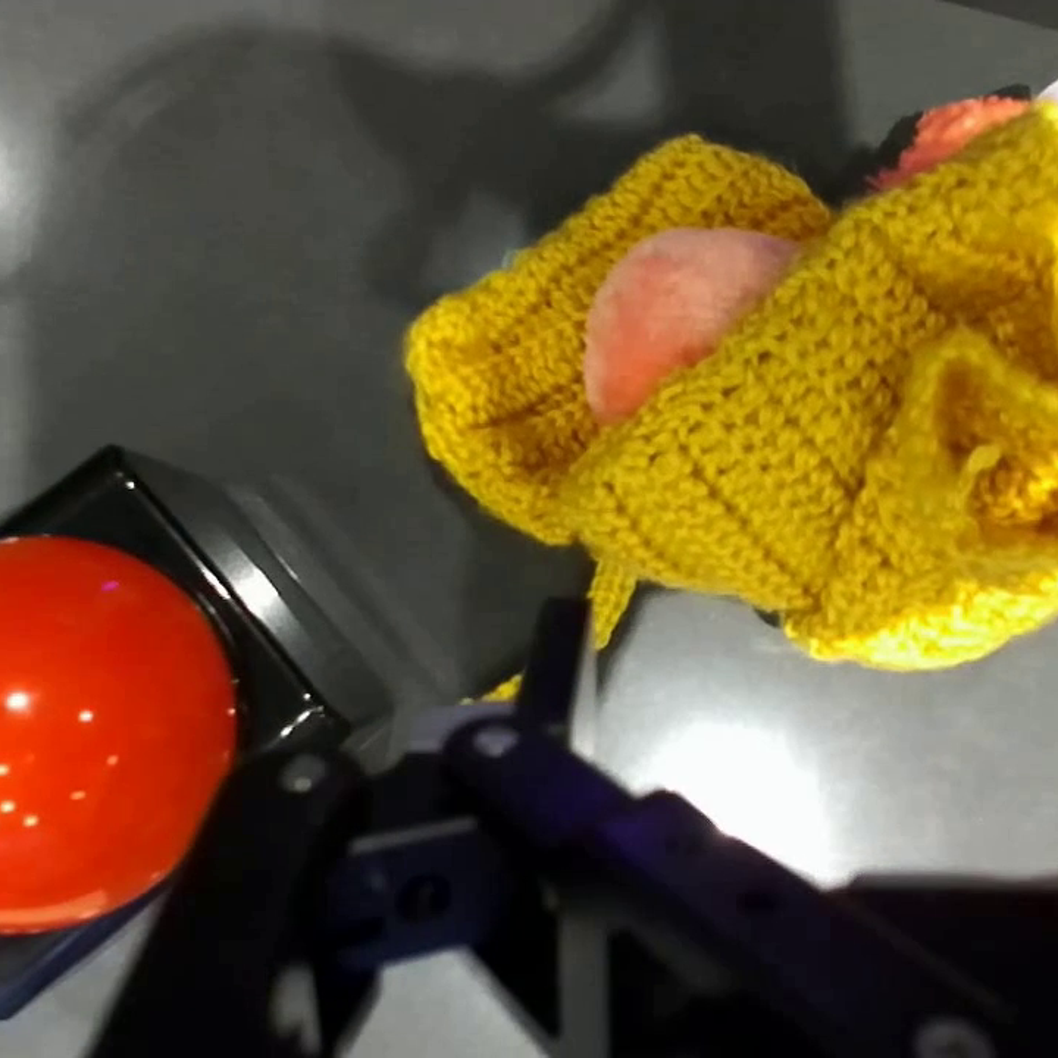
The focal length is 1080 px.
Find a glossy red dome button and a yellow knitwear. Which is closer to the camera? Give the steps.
Glossy red dome button: pixel (25, 729), depth ~ 22.7 cm
Yellow knitwear: pixel (895, 475), depth ~ 26.6 cm
Compare the depths: 22.7 < 26.6
Answer: glossy red dome button
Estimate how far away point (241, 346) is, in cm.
34.9
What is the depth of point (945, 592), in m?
0.273
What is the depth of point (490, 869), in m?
0.112
